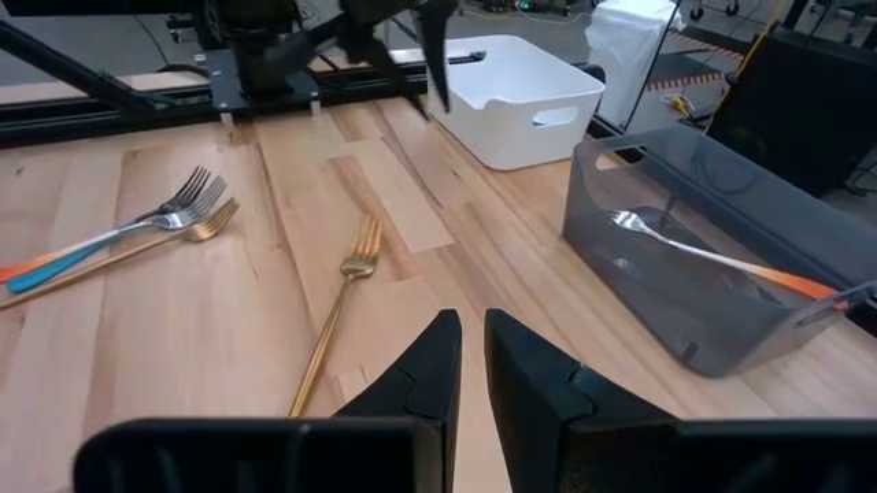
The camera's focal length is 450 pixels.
What lateral offset do the fingertips have to make up to be aligned with the blue handle at column 22, row 282?
Answer: Left: 317 mm
Is the smooth white plastic bin at column 543, row 111 less than 500 mm from the gripper's fingertips?
Answer: Yes
Tell me the sideways offset of the translucent grey plastic bin at column 729, row 321 relative to the end effector.
Answer: Right: 170 mm
What left-right shift would put the TCP in line with the gold fork at column 361, row 260?
Answer: Left: 71 mm
